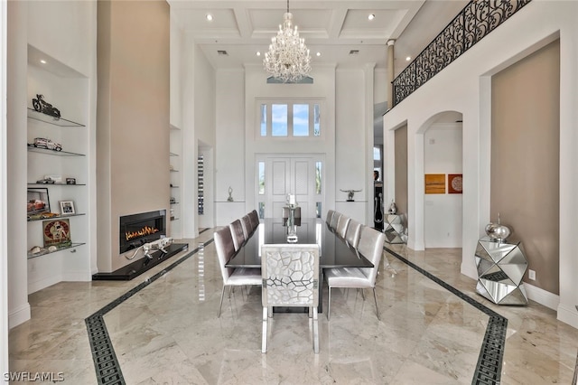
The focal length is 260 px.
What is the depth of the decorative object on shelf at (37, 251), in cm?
304.7
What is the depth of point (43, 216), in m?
3.104
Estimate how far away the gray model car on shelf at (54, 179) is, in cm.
337.7
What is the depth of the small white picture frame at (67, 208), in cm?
346.5
